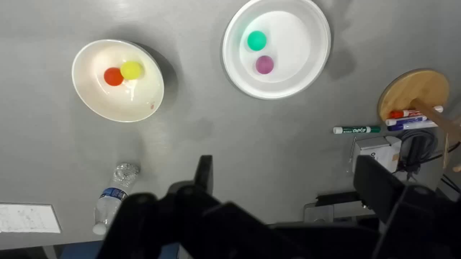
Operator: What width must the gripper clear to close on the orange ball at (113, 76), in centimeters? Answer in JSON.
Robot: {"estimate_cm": 3.6}
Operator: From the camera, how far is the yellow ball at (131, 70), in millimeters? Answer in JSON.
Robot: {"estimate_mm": 535}
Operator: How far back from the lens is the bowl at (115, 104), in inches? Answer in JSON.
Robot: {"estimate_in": 23.0}
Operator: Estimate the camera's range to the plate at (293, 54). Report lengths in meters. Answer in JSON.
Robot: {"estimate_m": 0.575}
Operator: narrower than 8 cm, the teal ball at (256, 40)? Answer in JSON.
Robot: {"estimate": true}
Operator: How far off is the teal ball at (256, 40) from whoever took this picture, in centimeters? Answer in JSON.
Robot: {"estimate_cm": 52.9}
